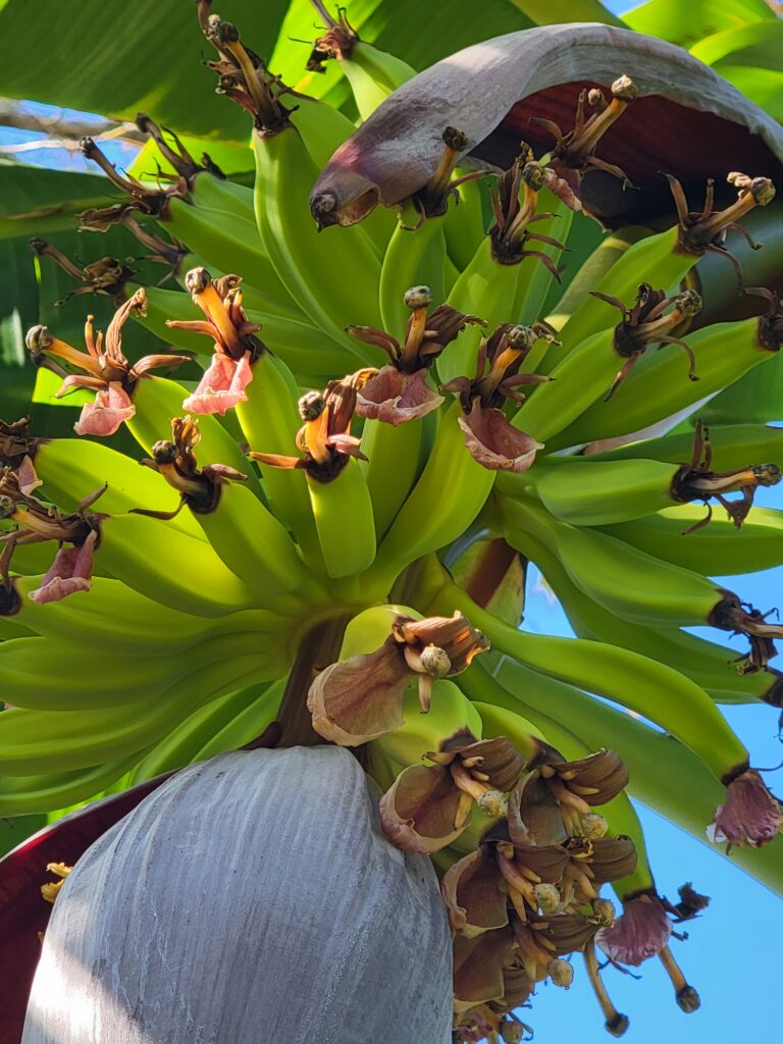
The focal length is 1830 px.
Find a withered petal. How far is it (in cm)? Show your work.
Pixel: (359, 696)
Opposite edges: (316, 731), (404, 663)
Size in the image = sqrt((404 - 316)**2 + (731 - 663)**2) = 111 px
Actual size ~ 3.8 cm
Distance = focal length * actual size / size in the image = 1830 * 3.8 / 111 = 62.6 cm
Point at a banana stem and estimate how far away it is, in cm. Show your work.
Pixel: (304, 677)
Opposite edges: (286, 745), (331, 617)
Size in the image = sqrt((331 - 286)**2 + (745 - 617)**2) = 136 px
Actual size ~ 5.2 cm
Distance = focal length * actual size / size in the image = 1830 * 5.2 / 136 = 70.0 cm
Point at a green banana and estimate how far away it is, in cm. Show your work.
Pixel: (614, 682)
Opposite edges: (438, 594), (745, 750)
Size in the image = sqrt((745 - 438)**2 + (750 - 594)**2) = 344 px
Actual size ~ 13.1 cm
Distance = focal length * actual size / size in the image = 1830 * 13.1 / 344 = 69.7 cm
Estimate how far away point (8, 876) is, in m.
0.708
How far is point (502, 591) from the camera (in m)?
0.885
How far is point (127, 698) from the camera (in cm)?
73.0
